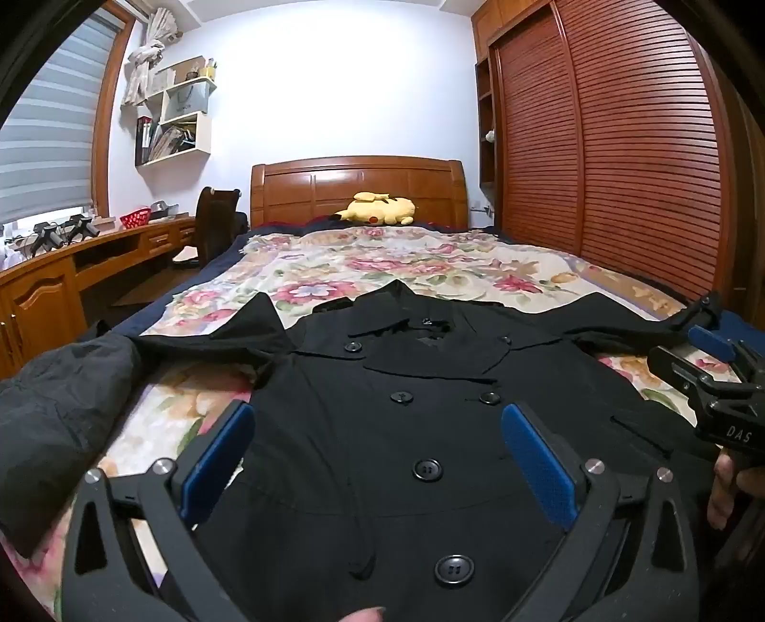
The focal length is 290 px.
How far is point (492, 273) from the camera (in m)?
0.836
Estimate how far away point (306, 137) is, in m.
1.713
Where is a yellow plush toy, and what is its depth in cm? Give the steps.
Position in the image: (373, 208)
Edge pixels: (348, 206), (414, 212)
Apparent size = √((414 - 348)² + (212 - 206)²) = 66 px
True size ≈ 39.3 cm
Depth = focal length · true size / apparent size = 290 · 39.3 / 66 = 172.7 cm
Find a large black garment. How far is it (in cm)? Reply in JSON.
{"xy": [328, 526], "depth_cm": 16.2}
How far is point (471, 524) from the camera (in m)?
0.156
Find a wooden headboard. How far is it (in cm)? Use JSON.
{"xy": [299, 191], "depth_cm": 176.0}
